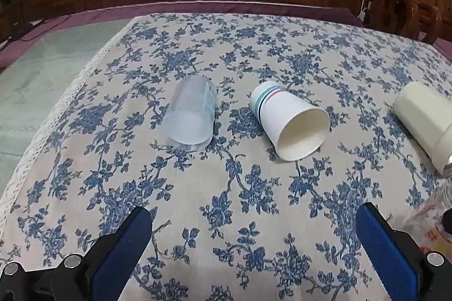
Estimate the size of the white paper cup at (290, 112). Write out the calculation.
True size ≈ 10.0 cm
Edge pixels: (271, 81), (313, 151)
Size in pixels = √((313 - 271)² + (151 - 81)²) = 82 px
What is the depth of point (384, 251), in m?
0.082
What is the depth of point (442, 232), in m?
0.139
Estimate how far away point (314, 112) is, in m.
0.262
